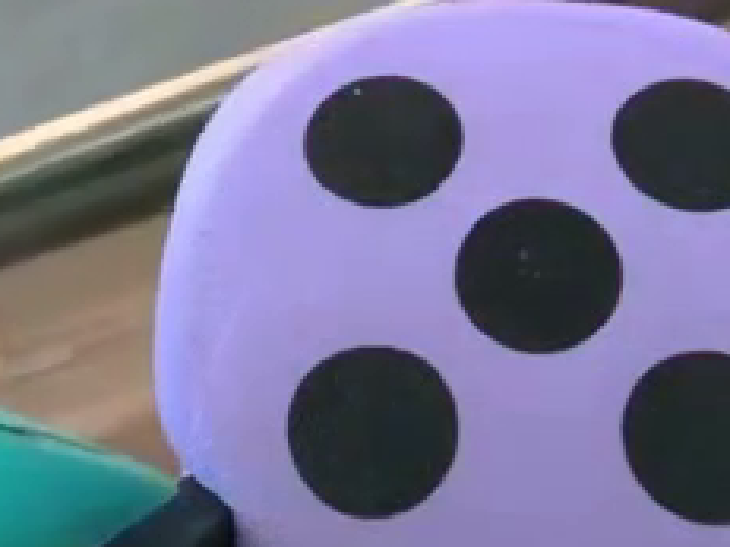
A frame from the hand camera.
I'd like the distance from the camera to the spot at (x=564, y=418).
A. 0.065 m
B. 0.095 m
B
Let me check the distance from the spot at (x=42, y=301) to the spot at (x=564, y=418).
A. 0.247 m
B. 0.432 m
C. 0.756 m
A
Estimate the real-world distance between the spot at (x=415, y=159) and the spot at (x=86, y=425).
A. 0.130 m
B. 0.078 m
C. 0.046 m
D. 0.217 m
D
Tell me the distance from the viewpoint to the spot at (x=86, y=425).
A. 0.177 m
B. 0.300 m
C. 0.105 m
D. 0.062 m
B
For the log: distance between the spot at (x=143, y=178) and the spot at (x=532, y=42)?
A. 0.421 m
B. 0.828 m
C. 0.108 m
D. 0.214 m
D
